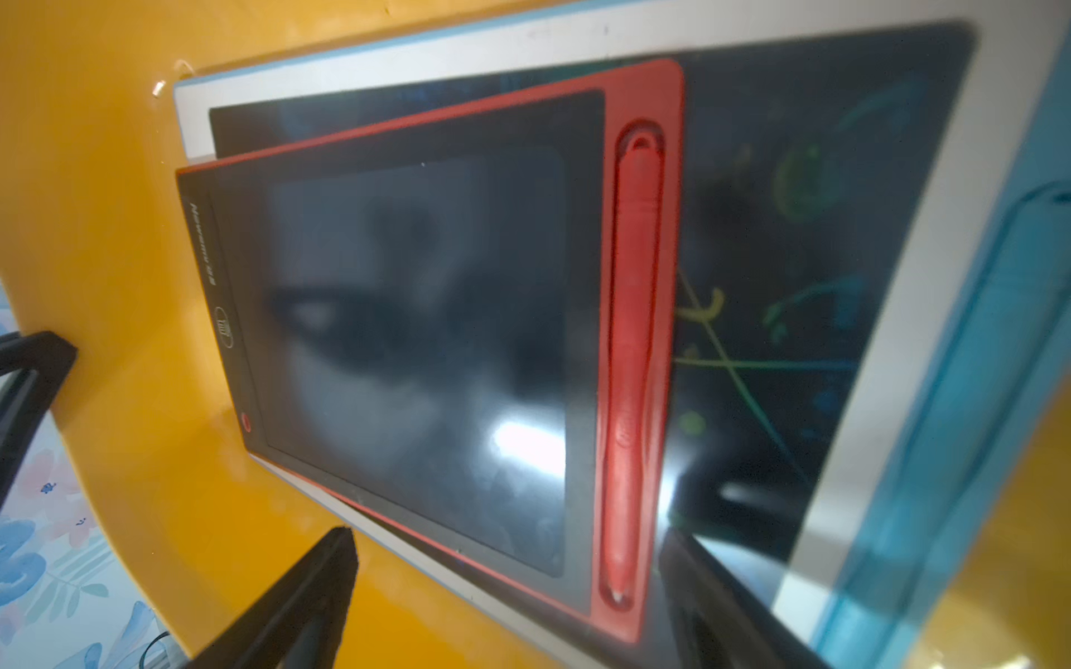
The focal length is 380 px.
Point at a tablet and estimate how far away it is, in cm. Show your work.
Location: (437, 261)
Opposite edges: (426, 113), (535, 596)
Size in the image = sqrt((535 - 426)^2 + (596 - 113)^2) = 495 px
Actual size ≈ 13.7 cm
Distance = focal length * actual size / size in the image = 380 * 13.7 / 495 = 10.5 cm
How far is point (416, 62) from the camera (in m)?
0.096
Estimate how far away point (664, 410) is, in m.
0.085
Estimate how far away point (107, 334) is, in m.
0.184
